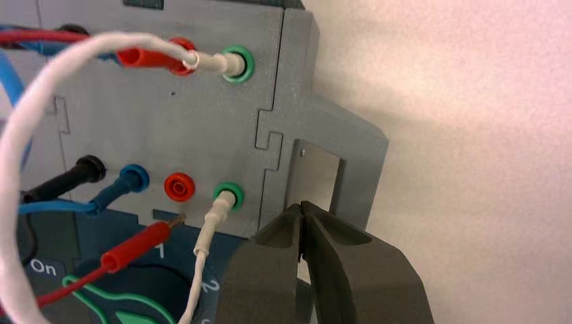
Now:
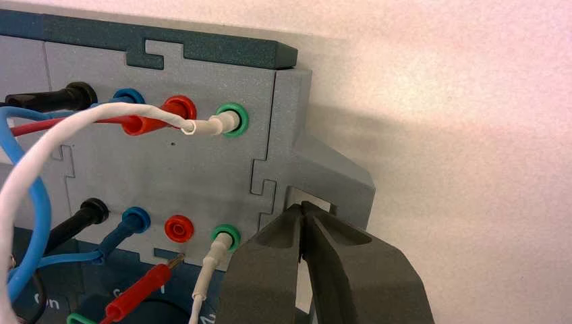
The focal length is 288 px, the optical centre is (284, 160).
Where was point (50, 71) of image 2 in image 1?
[40, 13]
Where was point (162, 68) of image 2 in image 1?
[161, 7]
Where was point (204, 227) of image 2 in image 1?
[206, 186]
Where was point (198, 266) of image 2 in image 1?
[199, 228]
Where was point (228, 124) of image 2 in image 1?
[233, 65]
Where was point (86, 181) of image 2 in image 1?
[82, 138]
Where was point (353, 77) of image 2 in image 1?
[362, 39]
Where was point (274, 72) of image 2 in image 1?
[282, 11]
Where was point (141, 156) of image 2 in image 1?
[139, 109]
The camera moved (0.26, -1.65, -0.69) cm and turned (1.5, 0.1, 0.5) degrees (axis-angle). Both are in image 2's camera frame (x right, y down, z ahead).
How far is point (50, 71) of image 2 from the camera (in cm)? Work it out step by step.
Same point in image 1: (40, 13)
Lens distortion: small
Without the rotation = (40, 13) rotated by (-1.5, -0.1, -0.5) degrees = (41, 24)
Shift in y = 24 - 71 = -47 px
Pixels from centre = 24 - 160 = -136 px
Depth = (focal length · move down - pixels from centre · move ahead) / shift = (288 · (-1.65) - (-136) · (-0.69)) / (-47) = (-475.2 - 93.84) / (-47) = -569.04 / (-47) = 12.1 cm
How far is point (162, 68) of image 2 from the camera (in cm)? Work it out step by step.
Same point in image 1: (161, 7)
Lens distortion: small
Without the rotation = (161, 7) rotated by (-1.5, -0.1, -0.5) degrees = (161, 17)
Shift in y = 17 - 68 = -51 px
Pixels from centre = 17 - 160 = -143 px
Depth = (focal length · move down - pixels from centre · move ahead) / shift = (288 · (-1.65) - (-143) · (-0.69)) / (-51) = (-475.2 - 98.67) / (-51) = -573.87 / (-51) = 11.3 cm
